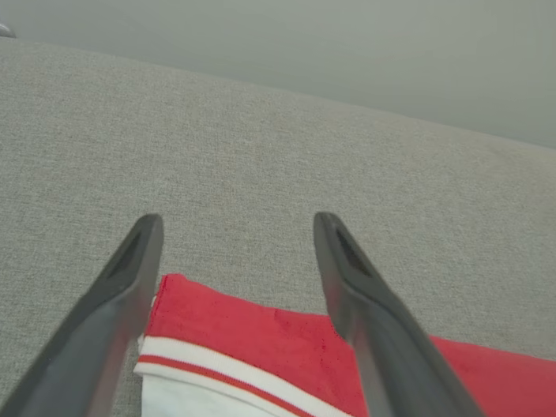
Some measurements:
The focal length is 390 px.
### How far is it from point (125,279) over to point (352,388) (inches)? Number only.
6.6

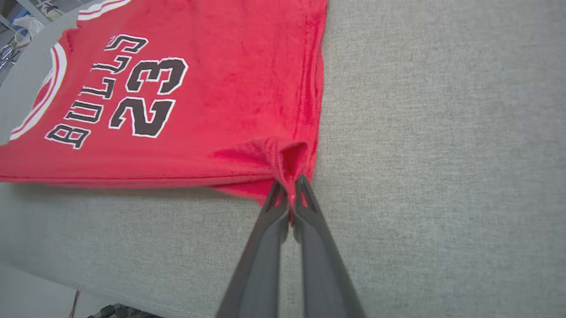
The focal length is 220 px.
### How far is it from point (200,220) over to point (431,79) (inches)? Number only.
8.2

